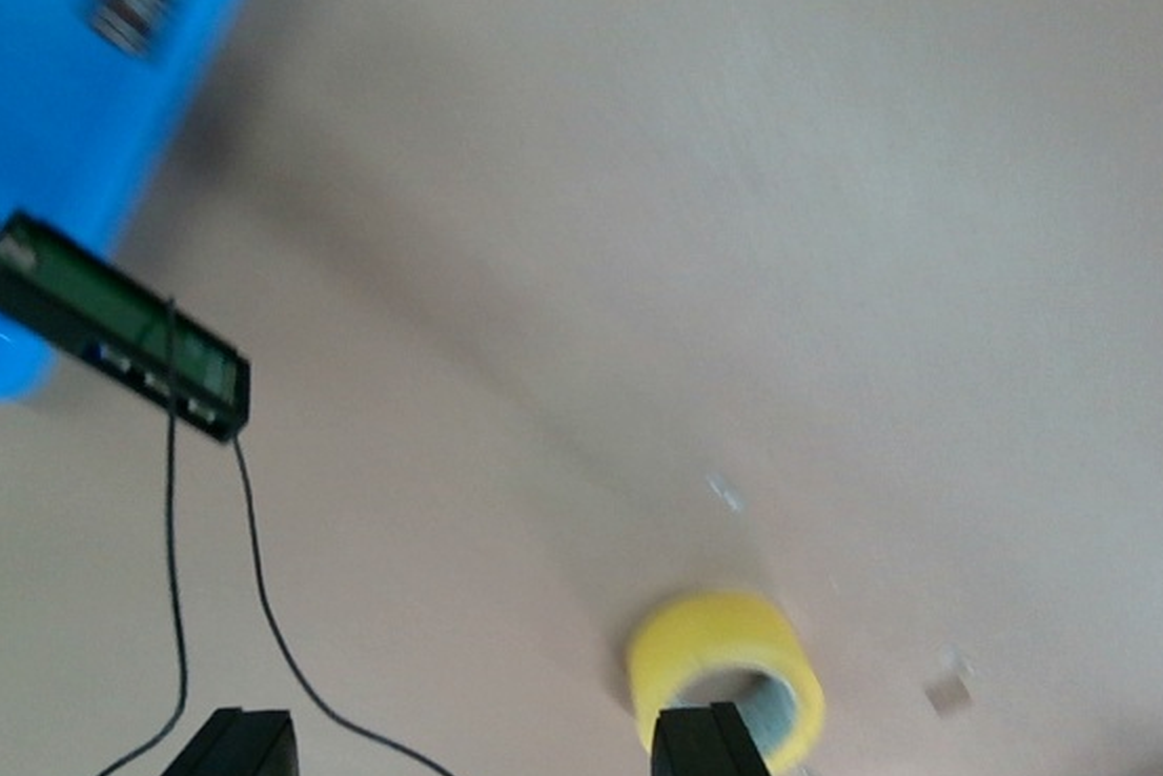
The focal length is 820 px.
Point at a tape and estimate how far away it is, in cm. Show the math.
Pixel: (711, 648)
Edge pixels: (629, 683), (817, 683)
Apparent size = 817 - 629 = 188 px
Physical size ≈ 10.8 cm
Distance from the camera = focal length * physical size / apparent size = 820 * 10.8 / 188 = 47.1 cm
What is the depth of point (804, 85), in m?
0.372
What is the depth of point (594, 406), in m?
0.441
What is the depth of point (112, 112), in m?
0.372
